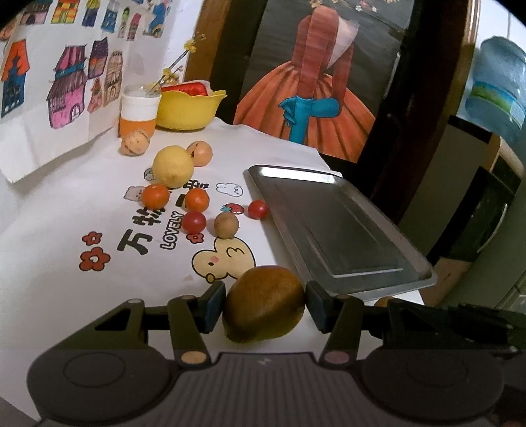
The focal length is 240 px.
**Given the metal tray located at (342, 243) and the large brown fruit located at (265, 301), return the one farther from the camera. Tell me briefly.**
the metal tray

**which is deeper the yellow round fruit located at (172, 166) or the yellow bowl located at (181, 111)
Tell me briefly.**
The yellow bowl, by depth.

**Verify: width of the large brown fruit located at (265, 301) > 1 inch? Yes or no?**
Yes

